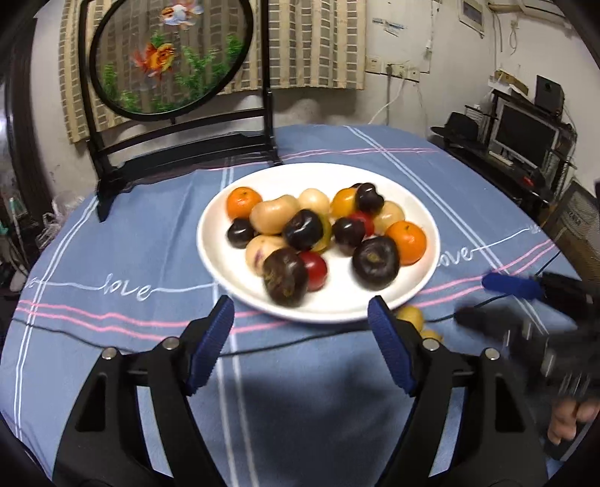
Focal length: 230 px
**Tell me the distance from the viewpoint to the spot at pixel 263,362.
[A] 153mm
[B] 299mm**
A

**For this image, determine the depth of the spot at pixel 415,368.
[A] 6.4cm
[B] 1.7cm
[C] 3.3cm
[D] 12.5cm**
A

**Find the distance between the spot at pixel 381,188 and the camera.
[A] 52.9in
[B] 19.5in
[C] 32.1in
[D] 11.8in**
D

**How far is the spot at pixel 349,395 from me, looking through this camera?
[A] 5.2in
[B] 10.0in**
A

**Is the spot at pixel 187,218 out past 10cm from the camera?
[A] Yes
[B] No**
A

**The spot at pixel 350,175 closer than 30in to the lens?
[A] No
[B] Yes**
B

